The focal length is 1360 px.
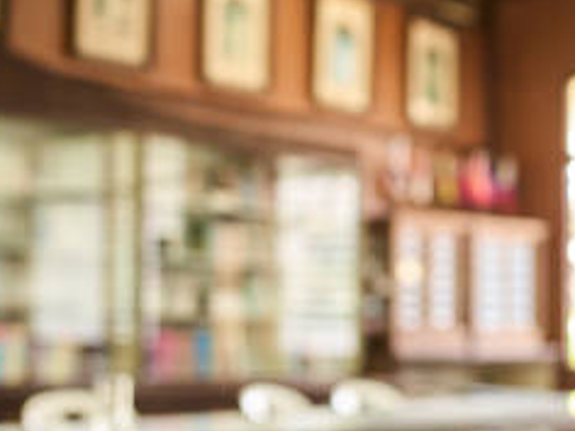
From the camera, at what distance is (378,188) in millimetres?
8211

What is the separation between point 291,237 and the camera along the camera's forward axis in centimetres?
731

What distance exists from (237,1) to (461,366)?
2.51 m

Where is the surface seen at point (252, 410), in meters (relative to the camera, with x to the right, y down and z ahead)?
(-0.14, 0.77, 5.36)

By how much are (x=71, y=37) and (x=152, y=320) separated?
1401mm

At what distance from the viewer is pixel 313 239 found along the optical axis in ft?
24.5

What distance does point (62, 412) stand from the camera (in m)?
5.26

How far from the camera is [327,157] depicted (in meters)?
7.48

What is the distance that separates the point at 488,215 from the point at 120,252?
3.02 meters

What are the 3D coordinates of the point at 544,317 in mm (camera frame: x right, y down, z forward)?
(1688, 671, 8896)

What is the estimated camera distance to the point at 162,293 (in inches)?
260

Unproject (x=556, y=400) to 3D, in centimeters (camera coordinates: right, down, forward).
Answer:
(116, 80, 581)

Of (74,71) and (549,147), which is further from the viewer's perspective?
(549,147)

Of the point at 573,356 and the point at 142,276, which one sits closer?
the point at 142,276

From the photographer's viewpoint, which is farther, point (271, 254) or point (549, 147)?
point (549, 147)

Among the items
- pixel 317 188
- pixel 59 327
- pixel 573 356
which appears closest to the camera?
pixel 59 327

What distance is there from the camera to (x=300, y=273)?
7345 mm

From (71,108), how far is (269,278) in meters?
1.54

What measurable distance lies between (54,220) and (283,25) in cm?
207

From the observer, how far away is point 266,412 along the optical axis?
5.41 metres

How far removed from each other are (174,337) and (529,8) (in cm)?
389

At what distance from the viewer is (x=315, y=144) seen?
7418mm

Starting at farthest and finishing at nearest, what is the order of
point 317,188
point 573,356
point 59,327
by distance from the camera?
point 573,356
point 317,188
point 59,327
